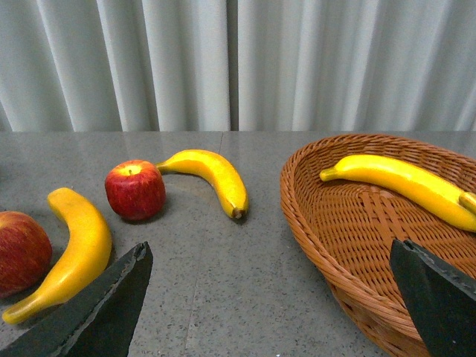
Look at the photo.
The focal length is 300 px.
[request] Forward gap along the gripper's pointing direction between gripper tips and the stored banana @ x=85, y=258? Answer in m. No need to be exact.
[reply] 0.12 m
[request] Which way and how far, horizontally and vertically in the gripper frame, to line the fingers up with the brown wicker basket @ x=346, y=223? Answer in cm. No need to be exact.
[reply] right: 11 cm and down: 14 cm
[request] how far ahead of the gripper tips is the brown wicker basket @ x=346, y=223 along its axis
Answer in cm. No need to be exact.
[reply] 19 cm
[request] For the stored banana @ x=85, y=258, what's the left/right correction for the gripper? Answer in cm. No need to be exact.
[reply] left: 15 cm
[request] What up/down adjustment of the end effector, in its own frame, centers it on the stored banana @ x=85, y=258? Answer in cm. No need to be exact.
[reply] down: 12 cm
